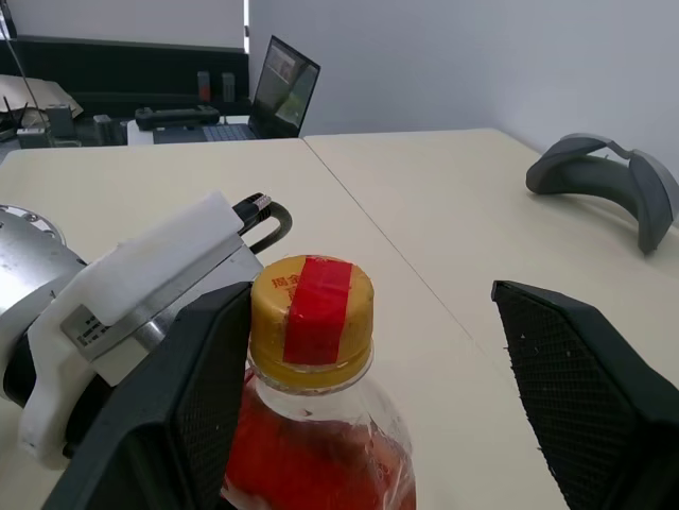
The real width of the red label strip at pixel <316, 316> is roughly 1.2 cm.
The straight-line distance between the bottle at pixel <321, 441> and the red label strip at pixel <316, 316> is 3.4 cm.
The bottle at pixel <321, 441> is at a depth of 10.1 cm.
